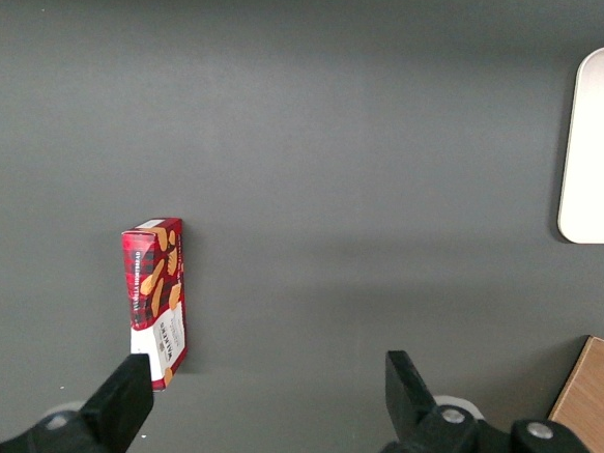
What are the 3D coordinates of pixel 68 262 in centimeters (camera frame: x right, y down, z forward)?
(-31.9, 5.0, 54.2)

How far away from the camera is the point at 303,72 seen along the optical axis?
20.24 inches

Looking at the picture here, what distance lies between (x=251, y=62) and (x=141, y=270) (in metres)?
0.29

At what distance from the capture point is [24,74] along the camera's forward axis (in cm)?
50.4

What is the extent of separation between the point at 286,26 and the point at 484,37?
0.830 ft

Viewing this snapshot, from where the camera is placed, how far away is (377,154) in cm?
53.4

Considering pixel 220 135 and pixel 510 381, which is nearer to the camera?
pixel 220 135

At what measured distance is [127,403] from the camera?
118 millimetres

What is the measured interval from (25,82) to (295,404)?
0.57 meters

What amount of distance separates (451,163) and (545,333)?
0.938 feet

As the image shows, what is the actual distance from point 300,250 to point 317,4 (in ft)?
1.04

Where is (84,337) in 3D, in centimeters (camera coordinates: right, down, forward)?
(-30.8, 15.7, 56.0)

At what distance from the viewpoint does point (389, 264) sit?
22.02 inches

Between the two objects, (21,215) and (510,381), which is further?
(510,381)

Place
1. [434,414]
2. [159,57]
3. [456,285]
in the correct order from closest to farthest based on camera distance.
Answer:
[434,414] → [159,57] → [456,285]

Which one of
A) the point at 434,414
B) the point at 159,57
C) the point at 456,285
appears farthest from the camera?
the point at 456,285

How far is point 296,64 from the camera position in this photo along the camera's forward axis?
51.2 centimetres

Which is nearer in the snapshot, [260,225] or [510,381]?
[260,225]

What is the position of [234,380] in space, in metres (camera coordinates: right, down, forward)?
(-0.098, 0.224, 0.581)

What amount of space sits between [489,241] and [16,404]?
71.5 cm

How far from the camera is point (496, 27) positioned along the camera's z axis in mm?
513

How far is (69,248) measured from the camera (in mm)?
539

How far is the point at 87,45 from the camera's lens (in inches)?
19.72
